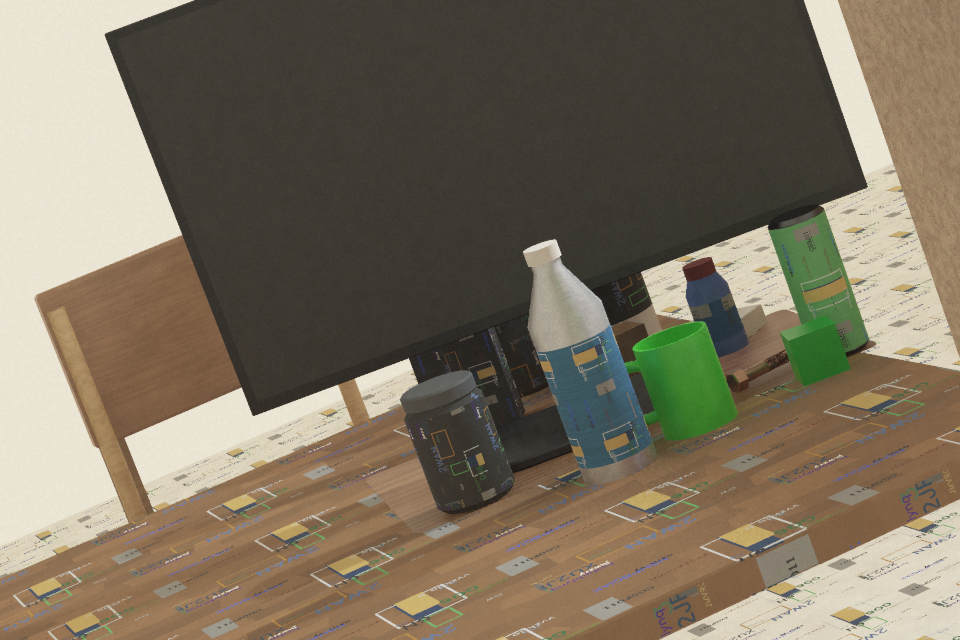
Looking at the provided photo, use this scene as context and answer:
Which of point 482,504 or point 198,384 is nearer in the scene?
point 482,504

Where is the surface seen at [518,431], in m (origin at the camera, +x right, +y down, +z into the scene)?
(0.036, 0.105, 2.734)

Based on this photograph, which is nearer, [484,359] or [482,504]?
[482,504]

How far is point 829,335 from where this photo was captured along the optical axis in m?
2.545

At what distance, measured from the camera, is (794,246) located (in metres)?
2.580

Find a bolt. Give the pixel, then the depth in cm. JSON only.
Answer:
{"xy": [754, 371], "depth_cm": 262.2}

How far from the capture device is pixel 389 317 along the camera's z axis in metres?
2.674

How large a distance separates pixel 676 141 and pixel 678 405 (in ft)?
0.918

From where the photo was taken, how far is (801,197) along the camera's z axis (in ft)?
8.793

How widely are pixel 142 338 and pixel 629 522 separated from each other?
218.5 centimetres

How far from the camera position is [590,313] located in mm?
2454

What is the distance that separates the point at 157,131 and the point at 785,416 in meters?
0.625

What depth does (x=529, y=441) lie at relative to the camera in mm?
2679

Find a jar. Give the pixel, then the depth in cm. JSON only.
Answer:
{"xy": [457, 442], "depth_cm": 253.2}

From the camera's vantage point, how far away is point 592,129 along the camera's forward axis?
2.658 metres

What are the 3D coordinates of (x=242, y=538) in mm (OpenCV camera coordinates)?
(-225, 207, 2765)

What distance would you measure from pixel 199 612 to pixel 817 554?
0.643 m

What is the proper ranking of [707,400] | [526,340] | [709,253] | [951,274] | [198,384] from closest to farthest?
[707,400] → [526,340] → [951,274] → [198,384] → [709,253]

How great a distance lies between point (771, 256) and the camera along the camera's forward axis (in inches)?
280.50
